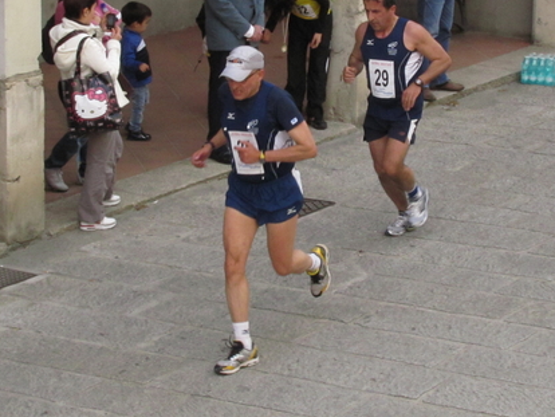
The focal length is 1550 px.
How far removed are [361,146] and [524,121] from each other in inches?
61.5

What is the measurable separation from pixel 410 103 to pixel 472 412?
8.40 ft

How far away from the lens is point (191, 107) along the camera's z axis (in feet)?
39.4

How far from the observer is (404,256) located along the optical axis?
29.3 ft

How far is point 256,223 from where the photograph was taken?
294 inches

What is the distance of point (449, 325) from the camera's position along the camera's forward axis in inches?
310

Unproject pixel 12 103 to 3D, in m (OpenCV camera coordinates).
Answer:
(-1.50, -0.59, 8.78)

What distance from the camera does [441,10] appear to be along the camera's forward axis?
12.5 m

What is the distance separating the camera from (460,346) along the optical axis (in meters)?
7.60

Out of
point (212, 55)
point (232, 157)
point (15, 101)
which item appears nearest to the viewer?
point (232, 157)

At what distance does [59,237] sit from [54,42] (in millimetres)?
1158

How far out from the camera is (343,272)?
8692mm

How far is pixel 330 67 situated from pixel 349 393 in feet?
16.1

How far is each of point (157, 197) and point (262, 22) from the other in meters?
1.60

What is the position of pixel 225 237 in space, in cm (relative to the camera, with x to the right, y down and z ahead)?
(-24, 14, 736)

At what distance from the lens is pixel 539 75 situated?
1320 cm

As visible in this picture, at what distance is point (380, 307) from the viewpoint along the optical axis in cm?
815

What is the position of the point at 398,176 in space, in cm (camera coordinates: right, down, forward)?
(71, -19, 909)

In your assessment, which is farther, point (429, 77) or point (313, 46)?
point (313, 46)

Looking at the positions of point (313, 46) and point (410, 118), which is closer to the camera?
point (410, 118)

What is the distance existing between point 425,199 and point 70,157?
2324mm

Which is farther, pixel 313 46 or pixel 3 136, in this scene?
pixel 313 46

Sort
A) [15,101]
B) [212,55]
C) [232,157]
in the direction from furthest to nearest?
[212,55], [15,101], [232,157]
